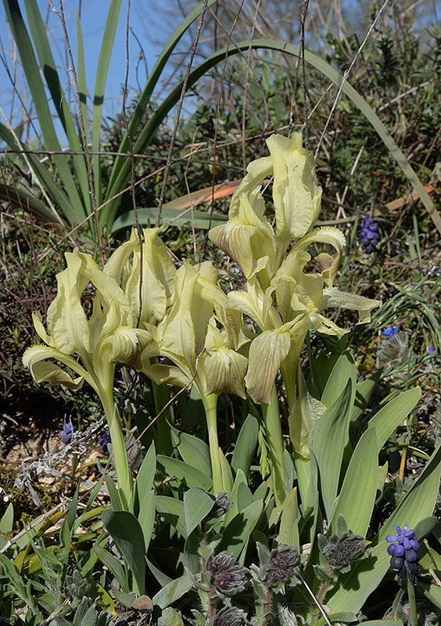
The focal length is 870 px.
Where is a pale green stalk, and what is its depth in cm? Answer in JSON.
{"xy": [117, 440], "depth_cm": 41.4}
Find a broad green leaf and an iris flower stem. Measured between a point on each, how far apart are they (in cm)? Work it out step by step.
Broad green leaf: pixel (331, 444), depth ≈ 41.2 cm
Iris flower stem: pixel (276, 447), depth ≈ 41.9 cm
Offset in the image plane ≈ 2.6 cm
Depth offset = 41.9 - 41.2 = 0.7 cm
Straight-line distance = √(offset in the image plane² + depth offset²) = √(2.6² + 0.7²) = 2.7 cm
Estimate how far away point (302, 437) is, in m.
0.423
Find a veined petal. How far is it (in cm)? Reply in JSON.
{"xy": [69, 308], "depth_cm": 40.8}
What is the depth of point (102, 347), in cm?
40.6
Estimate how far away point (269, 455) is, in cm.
42.8
